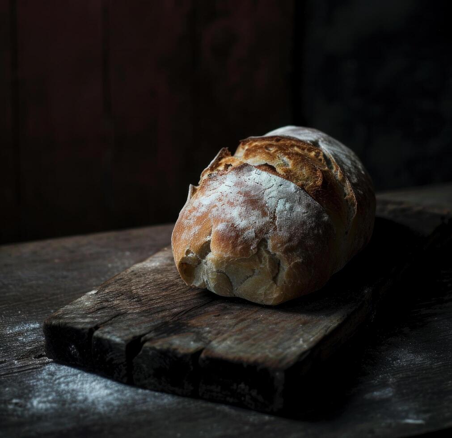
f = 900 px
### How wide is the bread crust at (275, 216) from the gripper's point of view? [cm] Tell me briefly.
Probably around 13.9 cm.

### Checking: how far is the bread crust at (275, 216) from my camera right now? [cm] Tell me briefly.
The depth is 75.4 cm.

